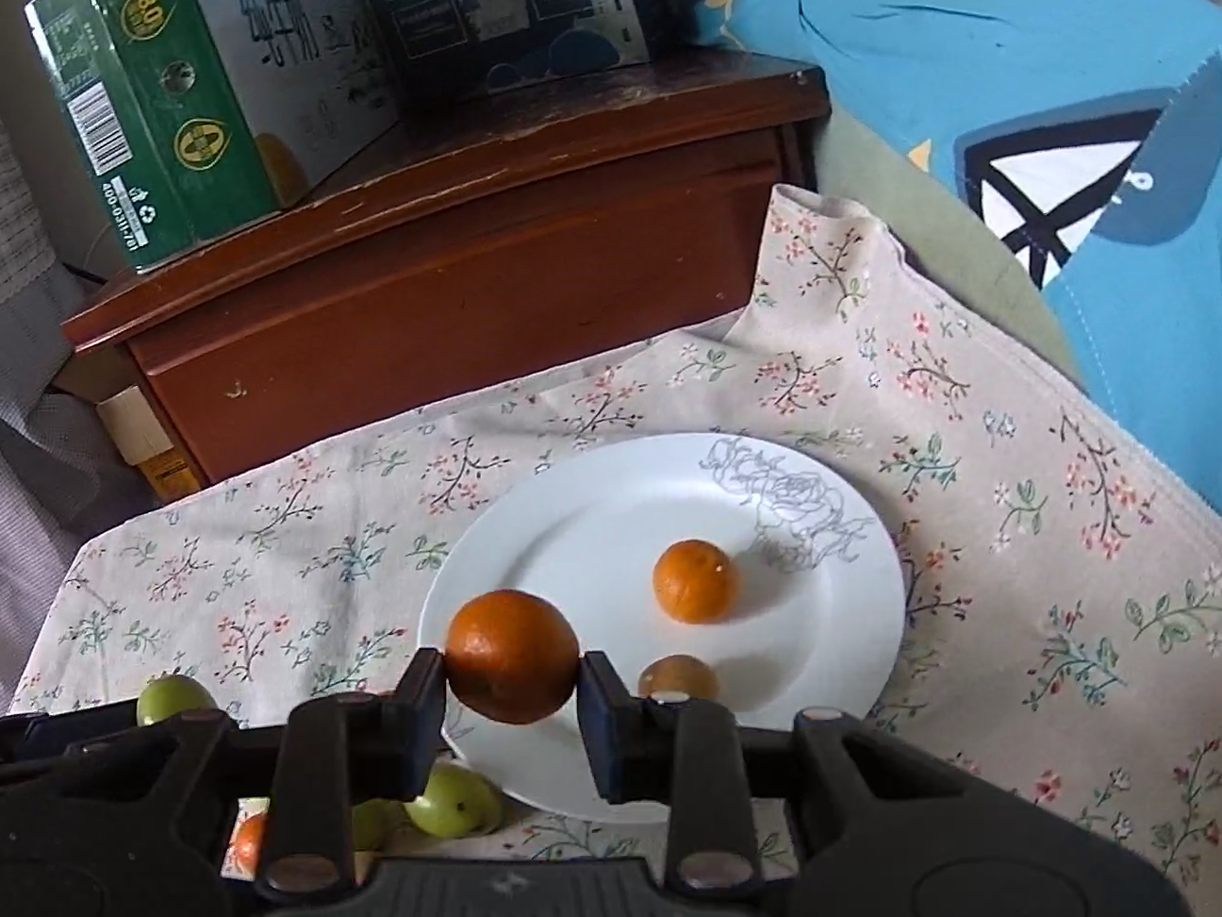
Operator: will need to grip the small orange located at (697, 580), how wide is it
I need it in centimetres.
Robot: About 3.4 cm
Operator: The white plate or the orange fruit located at (508, 648), which one's closer?
Robot: The orange fruit
Operator: I'd like the distance from the camera to the small orange located at (697, 580). I need it in centimetres.
Robot: About 26.4 cm
Operator: Distance of the green carton from the lens, in centimetres?
Robot: About 30.2 cm
